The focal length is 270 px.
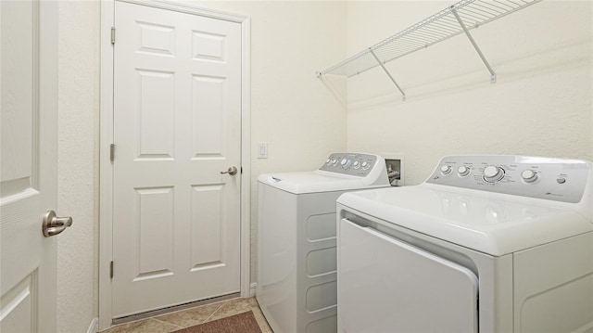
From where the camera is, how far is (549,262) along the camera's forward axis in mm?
651

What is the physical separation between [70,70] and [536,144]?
2090 millimetres

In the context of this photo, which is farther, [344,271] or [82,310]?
[82,310]

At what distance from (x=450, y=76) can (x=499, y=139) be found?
437 millimetres

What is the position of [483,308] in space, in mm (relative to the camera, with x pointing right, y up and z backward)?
(405, -307, -593)

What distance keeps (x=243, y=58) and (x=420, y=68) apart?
1.20 meters

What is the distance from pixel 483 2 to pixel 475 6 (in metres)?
0.05

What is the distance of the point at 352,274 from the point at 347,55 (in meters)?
1.91

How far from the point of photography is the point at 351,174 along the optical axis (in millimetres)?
1710

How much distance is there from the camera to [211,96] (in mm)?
1907

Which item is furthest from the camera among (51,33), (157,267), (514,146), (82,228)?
(157,267)

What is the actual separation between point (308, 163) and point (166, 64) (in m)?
1.22

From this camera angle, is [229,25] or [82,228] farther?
[229,25]

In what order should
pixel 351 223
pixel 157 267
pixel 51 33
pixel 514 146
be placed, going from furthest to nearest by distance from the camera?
pixel 157 267 → pixel 514 146 → pixel 351 223 → pixel 51 33

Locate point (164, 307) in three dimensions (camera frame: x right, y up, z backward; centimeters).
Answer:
(-88, -94, -182)

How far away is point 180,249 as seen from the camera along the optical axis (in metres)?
1.85

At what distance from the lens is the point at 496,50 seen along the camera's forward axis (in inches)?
50.3

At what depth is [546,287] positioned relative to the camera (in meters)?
0.64

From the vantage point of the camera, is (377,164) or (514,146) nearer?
(514,146)

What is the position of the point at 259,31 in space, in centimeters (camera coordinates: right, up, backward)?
(-27, 101, -204)

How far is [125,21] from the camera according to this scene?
169 cm

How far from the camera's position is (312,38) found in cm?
222

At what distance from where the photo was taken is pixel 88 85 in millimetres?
1504
